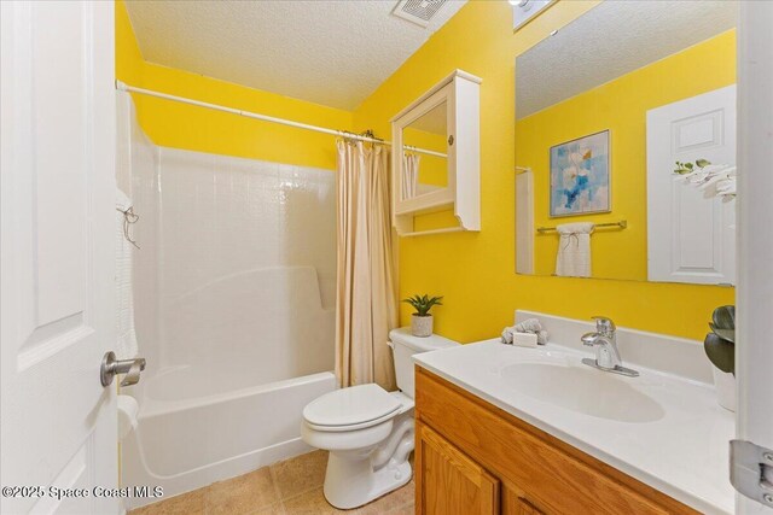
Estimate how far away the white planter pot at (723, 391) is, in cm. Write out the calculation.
Opposite edges: (712, 366), (733, 411)
Physical size ≈ 10.6 cm
Apparent size = √((733 − 712)² + (411 − 366)²) = 50 px
Focal length ≈ 300 px
Depth = focal length × physical size / apparent size = 300 × 10.6 / 50 = 63.6 cm
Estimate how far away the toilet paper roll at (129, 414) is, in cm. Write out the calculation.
Opposite edges: (122, 394), (124, 437)
Physical size ≈ 15.4 cm
Apparent size = √((124 − 122)² + (437 − 394)²) = 43 px
Depth = focal length × physical size / apparent size = 300 × 15.4 / 43 = 107.4 cm
